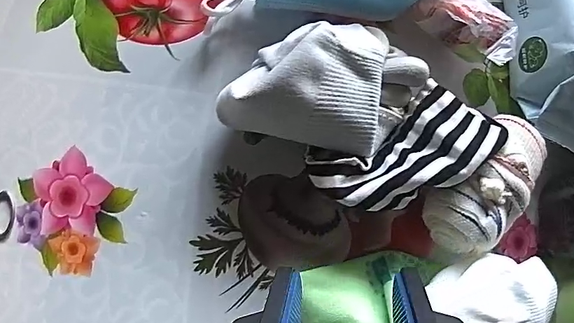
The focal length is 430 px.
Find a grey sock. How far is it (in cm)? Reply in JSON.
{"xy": [311, 84], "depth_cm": 16.9}
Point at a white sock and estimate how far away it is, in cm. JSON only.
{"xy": [493, 305], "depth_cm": 18.4}
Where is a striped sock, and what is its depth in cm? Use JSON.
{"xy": [409, 143], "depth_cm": 20.2}
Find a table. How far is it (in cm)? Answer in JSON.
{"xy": [17, 94], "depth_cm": 16.5}
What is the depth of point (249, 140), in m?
0.20
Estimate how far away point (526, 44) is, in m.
0.25
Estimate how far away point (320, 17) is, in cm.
22.9
